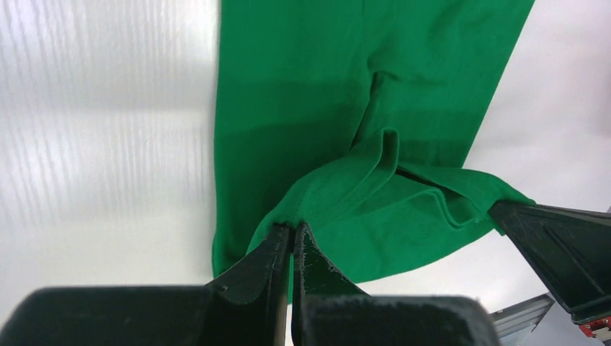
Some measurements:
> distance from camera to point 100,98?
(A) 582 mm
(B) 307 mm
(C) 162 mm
C
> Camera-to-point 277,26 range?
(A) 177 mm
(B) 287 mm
A
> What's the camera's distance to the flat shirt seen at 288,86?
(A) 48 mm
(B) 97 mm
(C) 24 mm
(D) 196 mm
D
